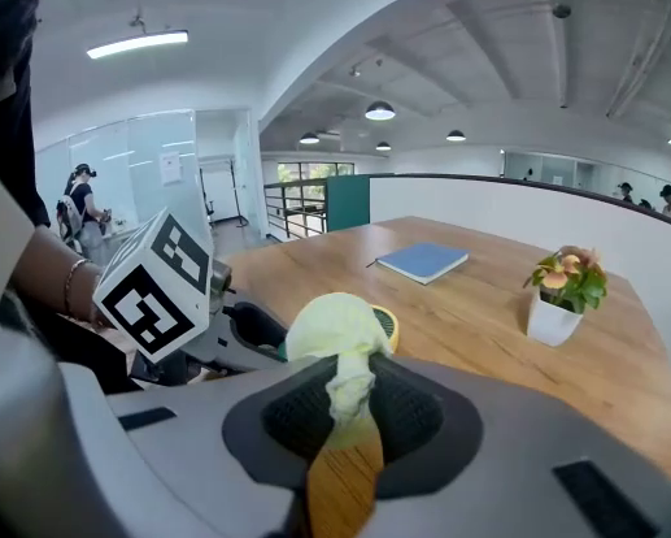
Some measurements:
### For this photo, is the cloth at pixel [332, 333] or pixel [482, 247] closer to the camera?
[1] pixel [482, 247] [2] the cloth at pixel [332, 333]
2

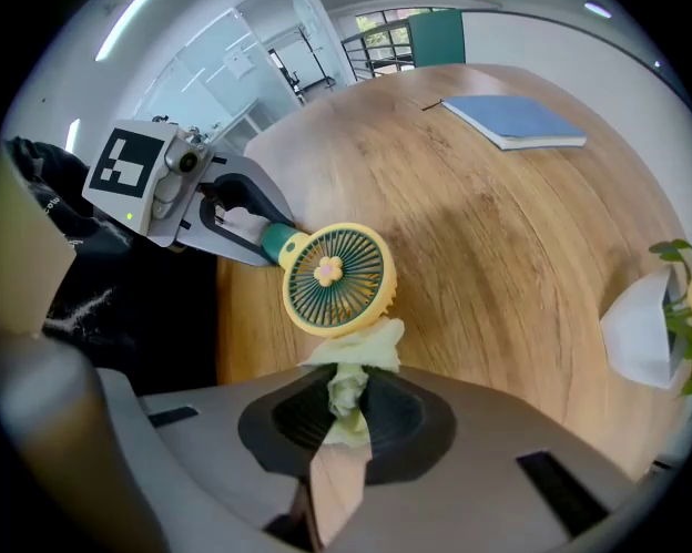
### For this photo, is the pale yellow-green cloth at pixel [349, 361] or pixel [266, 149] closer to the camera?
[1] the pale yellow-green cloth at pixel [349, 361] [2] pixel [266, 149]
1

